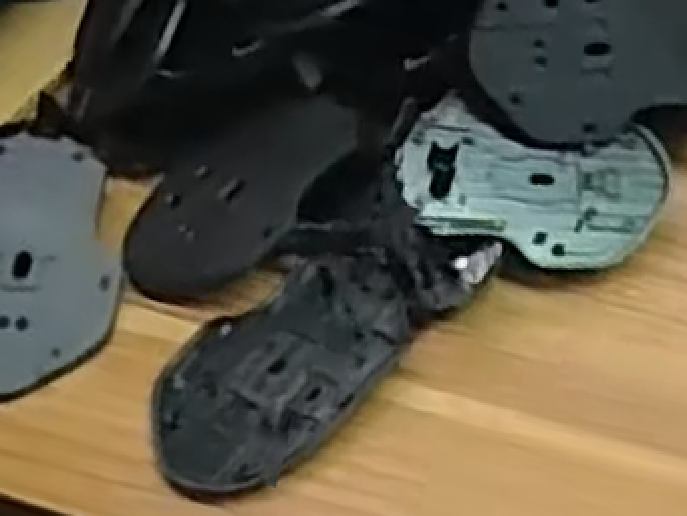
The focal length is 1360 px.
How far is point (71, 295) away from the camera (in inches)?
22.26

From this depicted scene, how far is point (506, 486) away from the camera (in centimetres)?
46.1

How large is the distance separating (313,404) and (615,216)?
14.6 centimetres

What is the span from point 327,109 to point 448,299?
10.9 centimetres

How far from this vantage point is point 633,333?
545mm

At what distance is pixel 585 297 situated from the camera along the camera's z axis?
1.814 feet

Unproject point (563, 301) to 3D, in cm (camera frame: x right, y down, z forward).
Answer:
(9.0, 1.8, 55.0)

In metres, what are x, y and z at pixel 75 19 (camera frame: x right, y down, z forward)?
(-0.127, -0.116, 0.673)

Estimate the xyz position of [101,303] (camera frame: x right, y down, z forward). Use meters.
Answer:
(-0.096, 0.018, 0.567)

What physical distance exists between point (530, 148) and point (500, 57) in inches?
1.66

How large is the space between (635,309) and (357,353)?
0.12 metres

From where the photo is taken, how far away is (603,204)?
55.5cm

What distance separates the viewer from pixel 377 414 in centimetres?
51.6

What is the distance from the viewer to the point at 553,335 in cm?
54.2

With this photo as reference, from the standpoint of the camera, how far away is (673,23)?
55.4cm

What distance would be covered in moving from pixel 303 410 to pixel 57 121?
0.20 meters

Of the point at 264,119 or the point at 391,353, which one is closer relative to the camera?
the point at 391,353

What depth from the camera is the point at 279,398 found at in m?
0.52

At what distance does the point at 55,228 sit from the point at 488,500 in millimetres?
224

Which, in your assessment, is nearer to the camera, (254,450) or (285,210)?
(254,450)
